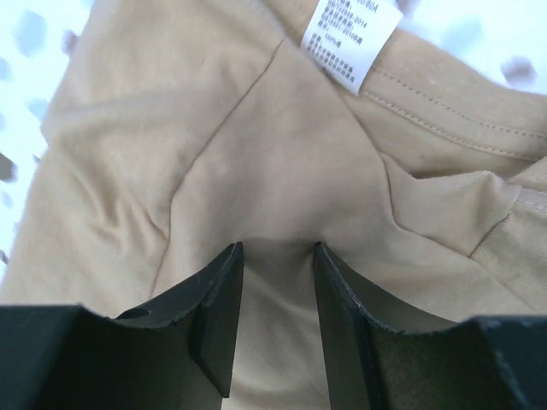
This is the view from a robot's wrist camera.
Q: How far are the tips of the gripper jaws from the white care label in m? Format: JSON
A: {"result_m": 0.092}
